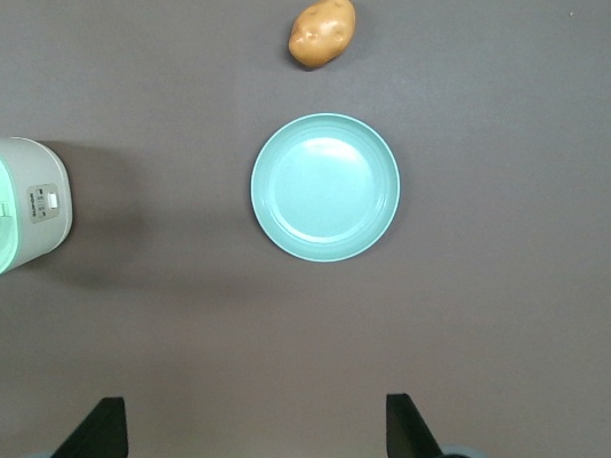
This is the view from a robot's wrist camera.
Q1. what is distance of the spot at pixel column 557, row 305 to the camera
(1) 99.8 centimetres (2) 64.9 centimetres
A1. (2) 64.9 centimetres

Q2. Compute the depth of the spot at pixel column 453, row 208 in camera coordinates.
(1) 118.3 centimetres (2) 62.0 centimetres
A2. (2) 62.0 centimetres

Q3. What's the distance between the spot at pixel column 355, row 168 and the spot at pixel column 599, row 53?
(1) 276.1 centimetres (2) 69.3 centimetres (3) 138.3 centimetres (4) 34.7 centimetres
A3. (4) 34.7 centimetres

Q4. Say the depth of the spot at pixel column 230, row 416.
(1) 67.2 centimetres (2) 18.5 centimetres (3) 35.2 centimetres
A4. (1) 67.2 centimetres

